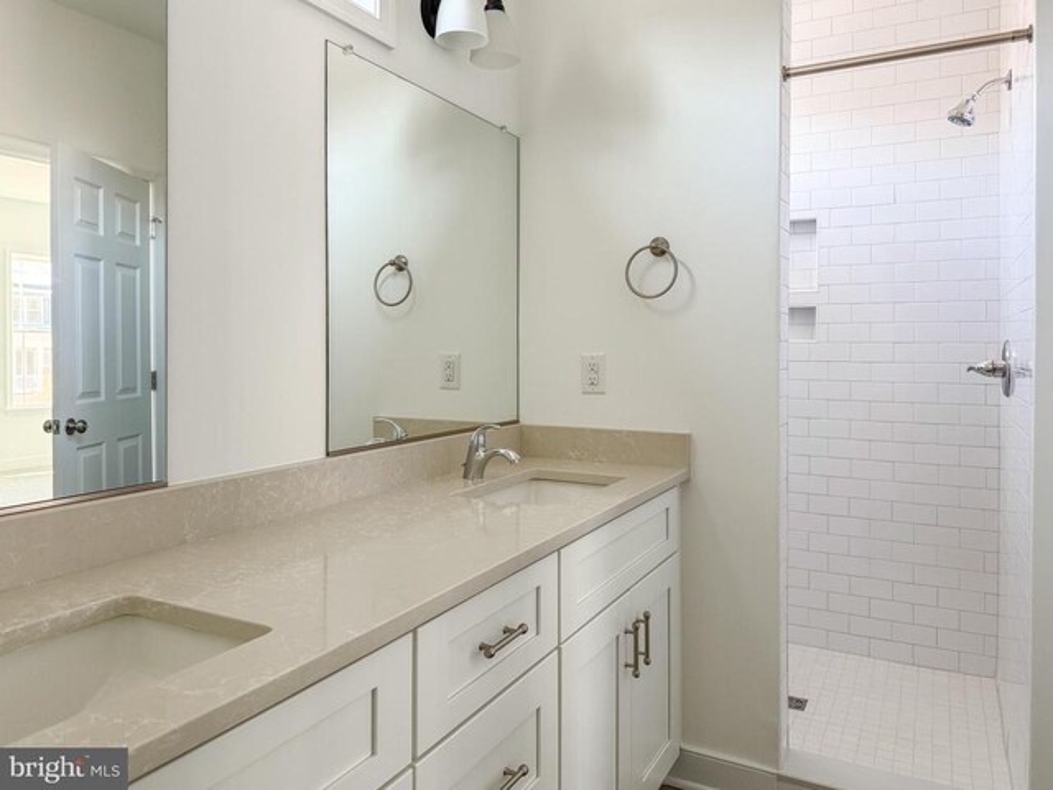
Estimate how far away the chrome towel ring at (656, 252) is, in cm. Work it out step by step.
Edges: (653, 237), (653, 300)
True size: about 18.3 cm
Apparent size = 300 - 237 = 63 px
Focal length: about 760 px
Depth = focal length * true size / apparent size = 760 * 18.3 / 63 = 220.8 cm
